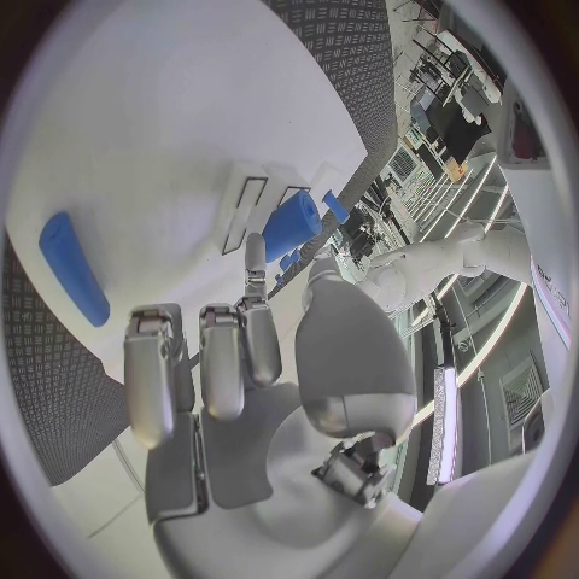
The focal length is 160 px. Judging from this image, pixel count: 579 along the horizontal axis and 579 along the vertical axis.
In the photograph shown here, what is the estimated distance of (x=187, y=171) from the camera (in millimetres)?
63

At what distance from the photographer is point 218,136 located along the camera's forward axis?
2.45 inches

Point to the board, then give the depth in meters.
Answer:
(157,145), 0.043 meters

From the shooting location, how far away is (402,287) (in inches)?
11.70

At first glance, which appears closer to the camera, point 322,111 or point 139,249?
point 139,249

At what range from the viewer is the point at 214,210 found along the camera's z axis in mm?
96

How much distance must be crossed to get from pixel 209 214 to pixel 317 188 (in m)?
0.149

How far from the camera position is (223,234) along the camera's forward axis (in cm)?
11.3

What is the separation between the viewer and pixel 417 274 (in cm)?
29.4

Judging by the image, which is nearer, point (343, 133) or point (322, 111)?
point (322, 111)

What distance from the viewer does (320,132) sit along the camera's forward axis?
0.369 ft

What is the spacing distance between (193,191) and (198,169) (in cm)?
1.1

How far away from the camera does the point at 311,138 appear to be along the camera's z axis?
112mm

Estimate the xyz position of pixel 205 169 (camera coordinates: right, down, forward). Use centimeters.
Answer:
(-4.1, -5.0, 7.0)

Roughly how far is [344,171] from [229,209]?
0.672 ft

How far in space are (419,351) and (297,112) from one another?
2664 millimetres

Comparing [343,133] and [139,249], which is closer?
[139,249]

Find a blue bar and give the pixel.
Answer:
(72, 267)

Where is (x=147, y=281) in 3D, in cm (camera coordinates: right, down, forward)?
(-9.1, -0.4, 8.7)
